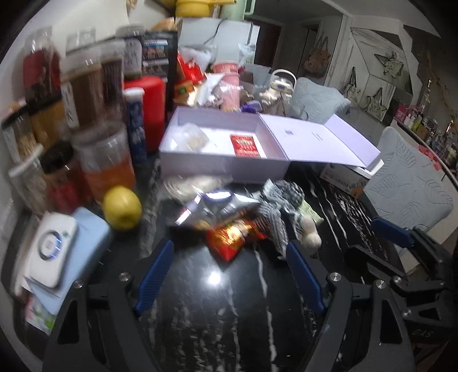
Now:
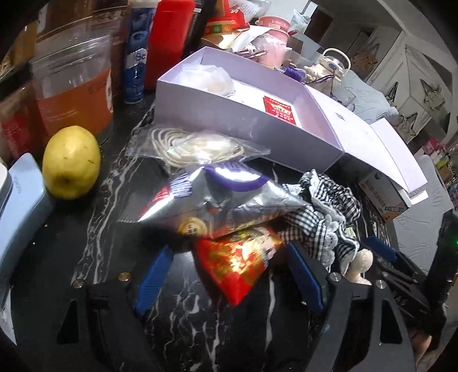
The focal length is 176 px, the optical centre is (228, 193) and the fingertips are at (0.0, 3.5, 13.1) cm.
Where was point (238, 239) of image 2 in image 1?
[226, 227]
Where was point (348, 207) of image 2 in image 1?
[292, 195]
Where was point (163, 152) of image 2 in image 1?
[175, 194]
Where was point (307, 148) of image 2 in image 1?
[264, 167]
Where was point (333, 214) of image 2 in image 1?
[279, 201]
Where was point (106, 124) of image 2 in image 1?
[133, 183]
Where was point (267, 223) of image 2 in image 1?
[242, 217]
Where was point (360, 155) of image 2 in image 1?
[307, 157]
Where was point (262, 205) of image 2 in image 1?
[235, 208]
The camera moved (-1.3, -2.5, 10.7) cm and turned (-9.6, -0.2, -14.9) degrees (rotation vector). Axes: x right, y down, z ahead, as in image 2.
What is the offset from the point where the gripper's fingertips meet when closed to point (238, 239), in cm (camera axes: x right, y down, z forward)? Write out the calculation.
Same point in image 1: (226, 227)
Lens distortion: small
With the camera's turn undone = (226, 227) rotated by (9.6, 0.2, 14.9) degrees = (222, 196)
Shift in y = 196 - 239 = -43 px
Pixels from centre = 196 - 193 = 3 px
Depth = (focal length * move down - pixels from centre * move ahead) / shift = (176 * (-2.5) - 3 * 10.7) / (-43) = (-440 - 32.1) / (-43) = -472.1 / (-43) = 11.0 cm
Right of the camera = (x - centre x) * depth / focal length = (238 - 228) * 11.0 / 176 = 0.6 cm
Down from the camera = (y - centre y) * depth / focal length = (239 - 193) * 11.0 / 176 = 2.9 cm
From the fingertips = (right, down, depth) - fingertips = (0.6, 2.9, 11.0) - (0.0, 3.5, 13.1) = (0.6, -0.6, -2.1) cm
Between the fingers? maybe
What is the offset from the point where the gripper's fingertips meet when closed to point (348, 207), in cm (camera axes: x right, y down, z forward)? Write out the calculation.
Same point in image 1: (292, 195)
Lens distortion: too large to triangulate
Estimated depth ~ 13.1 cm
Right of the camera ~ 10.8 cm
Down from the camera ~ 1.3 cm
From the fingertips = (right, down, depth) - fingertips = (10.8, 1.3, 13.1) - (0.0, 3.5, 13.1) = (10.8, -2.2, 0.0) cm
Between the fingers? no
